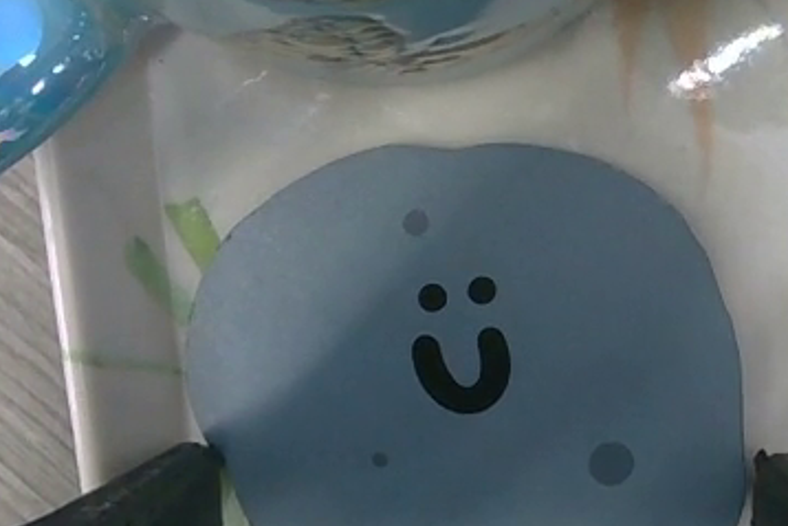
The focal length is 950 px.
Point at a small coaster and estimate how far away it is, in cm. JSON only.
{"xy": [463, 353], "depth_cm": 14.4}
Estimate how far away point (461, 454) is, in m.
0.147
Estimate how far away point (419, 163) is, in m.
0.141
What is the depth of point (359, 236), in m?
0.142
